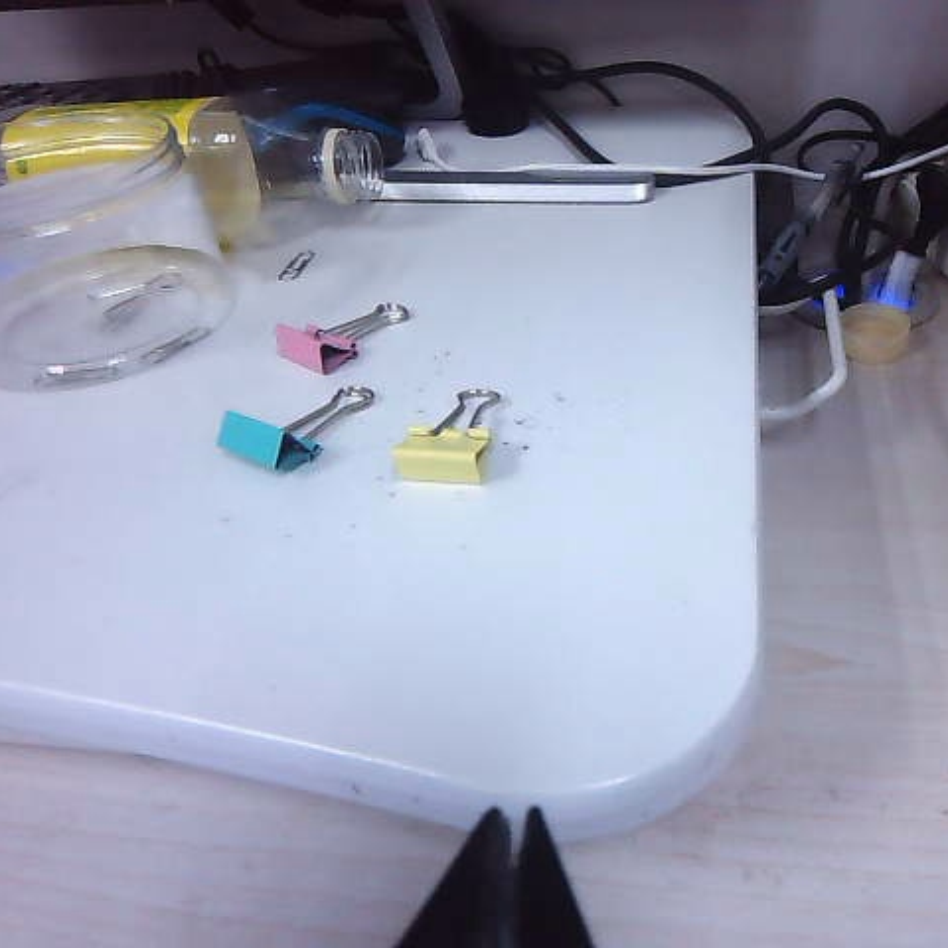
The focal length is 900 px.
Query: If a sheet were pulled sideways across the picture so it covered the small blue binder clip near (x=279, y=449) before the yellow clip near (x=441, y=453), which side would it come from, left or right?
Result: left
Query: Suppose something hits the yellow clip near (x=441, y=453) on the side next to the small blue binder clip near (x=279, y=449). Does the yellow clip near (x=441, y=453) move right or left in the image?
Result: right
